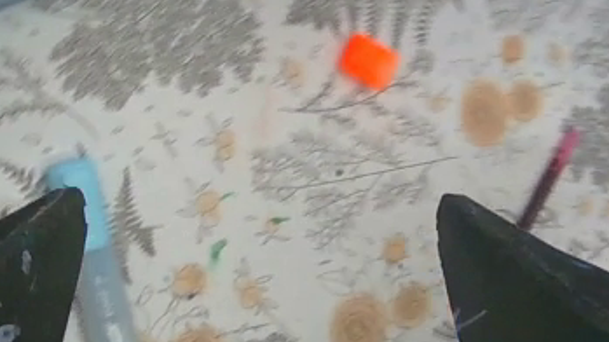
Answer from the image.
Operator: To focus on the blue marker at x=102, y=297 instead of the thin maroon pen at x=567, y=143, should a photographer set the lens nearer or farther?
Robot: Nearer.
Operator: With x increasing rightward, is the step dx from the blue marker at x=102, y=297 to the image centre positive?
Robot: Yes.
Operator: Rotating the picture 90 degrees counterclockwise, which would sit farther right, the thin maroon pen at x=567, y=143 or the blue marker at x=102, y=297?
Robot: The blue marker.
Operator: If a pointer moved straight across the picture from left to right, would it pass the blue marker at x=102, y=297 before the thin maroon pen at x=567, y=143?
Robot: Yes.
